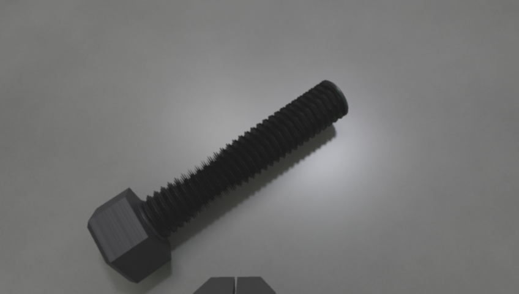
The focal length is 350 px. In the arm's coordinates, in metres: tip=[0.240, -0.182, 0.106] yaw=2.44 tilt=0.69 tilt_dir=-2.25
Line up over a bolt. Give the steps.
Bolt: pixel (153, 220)
Where the gripper would land if it went straight down: (243, 280)
Error right in the image ≈ -0.028 m
Error up in the image ≈ 0.017 m
Image right, in the arm's axes = (cos(yaw), sin(yaw)) = (cos(2.44), sin(2.44)) = (-0.764, 0.645)
Image up, in the arm's axes = (-sin(yaw), cos(yaw)) = (-0.645, -0.764)
Move = error right · image right + error up · image up = -0.028 · (-0.764, 0.645) + 0.017 · (-0.645, -0.764) = (0.010, -0.031) m
Goal = tip + move = (0.240, -0.182) + (0.010, -0.031) = (0.250, -0.213) m
Distance to move = √(0.010² + (-0.031)²) = 0.033 m
Already lined up (within 0.02 m)? 0.033 ≥ 0.02, so no
